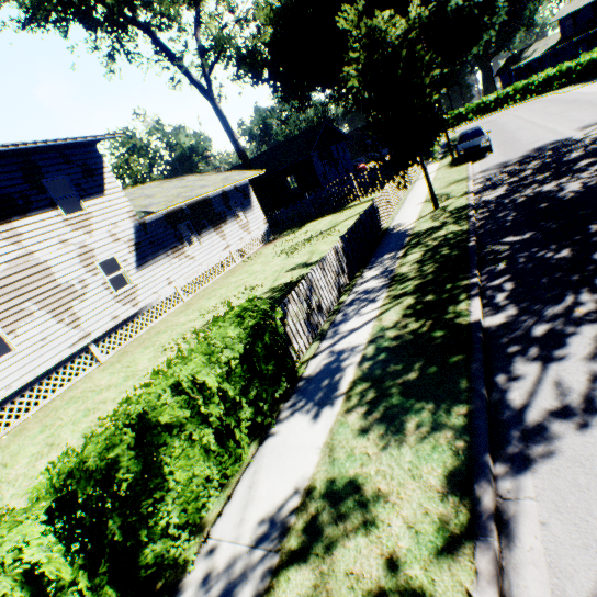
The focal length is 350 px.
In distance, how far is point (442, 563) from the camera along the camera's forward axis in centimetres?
306

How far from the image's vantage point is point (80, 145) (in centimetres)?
1488

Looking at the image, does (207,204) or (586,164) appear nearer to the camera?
(586,164)

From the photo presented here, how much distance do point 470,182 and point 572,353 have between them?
1304 centimetres

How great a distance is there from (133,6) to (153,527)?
29690 millimetres

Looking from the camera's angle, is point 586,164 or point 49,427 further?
point 586,164

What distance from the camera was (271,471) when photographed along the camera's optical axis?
4950 millimetres

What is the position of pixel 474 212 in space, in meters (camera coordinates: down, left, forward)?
(-2.93, -6.00, 11.62)

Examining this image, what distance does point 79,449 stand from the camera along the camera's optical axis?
27.4ft

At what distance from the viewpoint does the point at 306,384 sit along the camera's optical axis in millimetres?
6511

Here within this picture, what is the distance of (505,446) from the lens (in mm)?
3878

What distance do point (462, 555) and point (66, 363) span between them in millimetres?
14251

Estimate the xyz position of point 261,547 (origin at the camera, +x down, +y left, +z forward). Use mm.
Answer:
(2767, 400, 3989)

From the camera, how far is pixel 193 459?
458 centimetres

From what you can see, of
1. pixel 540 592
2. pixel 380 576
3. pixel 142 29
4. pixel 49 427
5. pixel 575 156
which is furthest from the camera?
pixel 142 29

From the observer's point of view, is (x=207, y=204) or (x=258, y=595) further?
(x=207, y=204)

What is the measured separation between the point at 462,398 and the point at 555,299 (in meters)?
2.81

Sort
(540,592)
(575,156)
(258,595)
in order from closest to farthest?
(540,592), (258,595), (575,156)

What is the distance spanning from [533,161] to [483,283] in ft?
35.9

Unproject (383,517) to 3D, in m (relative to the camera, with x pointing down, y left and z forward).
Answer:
(2.27, -0.89, 3.66)

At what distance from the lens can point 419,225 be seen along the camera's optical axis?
12.7 metres

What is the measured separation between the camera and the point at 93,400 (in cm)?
1096

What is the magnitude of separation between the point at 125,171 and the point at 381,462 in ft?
215
